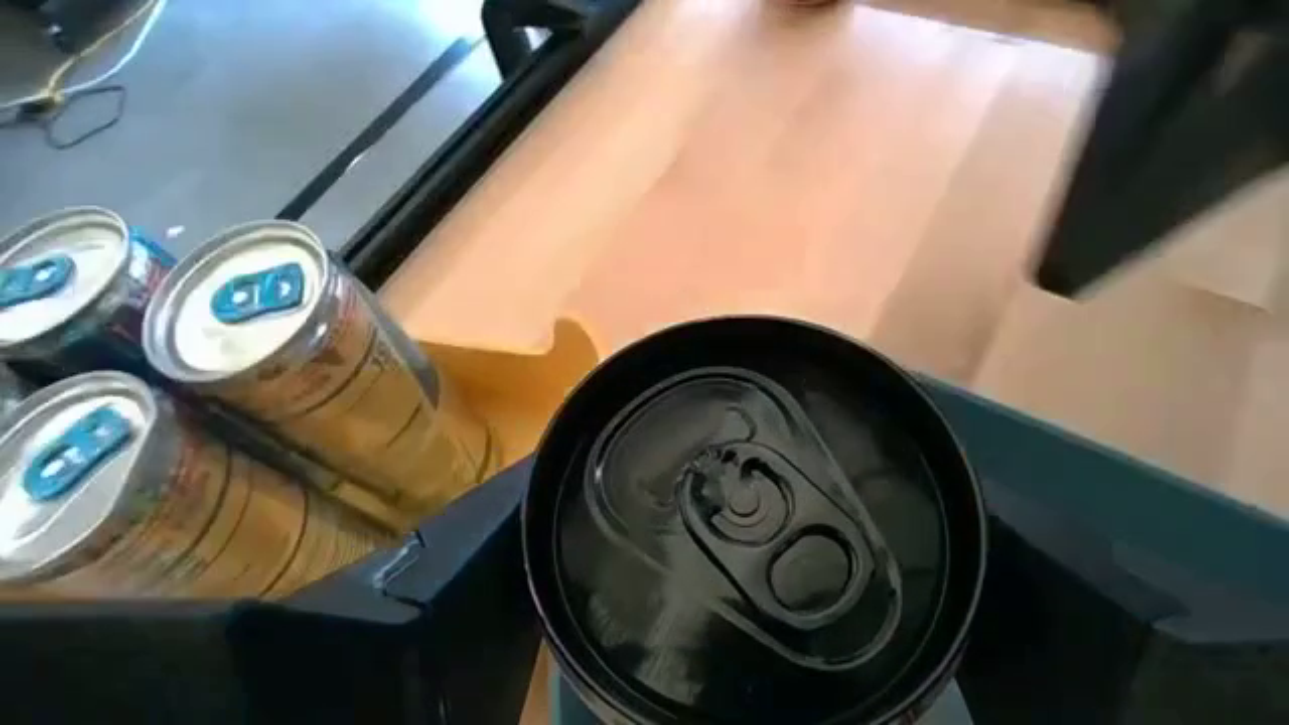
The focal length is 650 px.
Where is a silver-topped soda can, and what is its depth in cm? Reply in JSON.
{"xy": [270, 333], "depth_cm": 16.7}
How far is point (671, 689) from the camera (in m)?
0.08
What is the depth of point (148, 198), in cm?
180.5
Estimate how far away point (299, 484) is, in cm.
20.5
